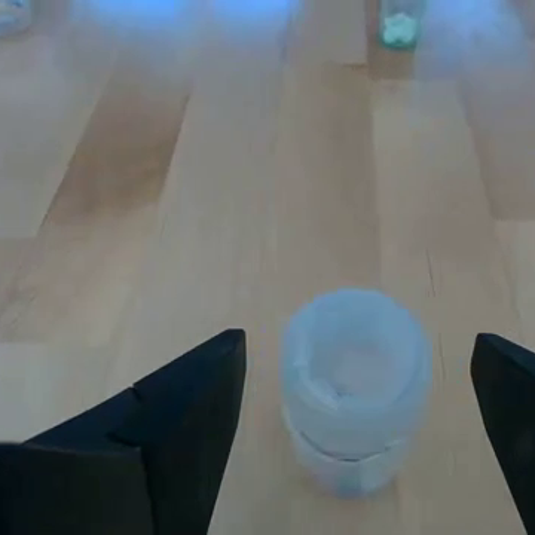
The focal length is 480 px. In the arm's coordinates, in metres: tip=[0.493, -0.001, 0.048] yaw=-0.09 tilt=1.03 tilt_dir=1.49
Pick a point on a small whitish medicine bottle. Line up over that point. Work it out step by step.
Small whitish medicine bottle: pixel (355, 390)
Going straight down, the gripper lands at: (362, 356)
Offset right in the picture ~ -0.003 m
Offset up in the picture ~ -0.011 m
Picture right, in the arm's axes = (cos(yaw), sin(yaw)) = (cos(-0.09), sin(-0.09)) = (0.996, -0.090)
Picture up, in the arm's axes = (-sin(yaw), cos(yaw)) = (0.090, 0.996)
Move = offset right * picture right + offset up * picture up = -0.003 * (0.996, -0.090) + (-0.011) * (0.090, 0.996) = (-0.004, -0.011) m
New position = tip + move = (0.493, -0.001) + (-0.004, -0.011) = (0.489, -0.012) m
Length of the move = sqrt((-0.004)**2 + (-0.011)**2) = 0.012 m
Lined up before moving (within 0.02 m)? 0.012 < 0.02, so yes
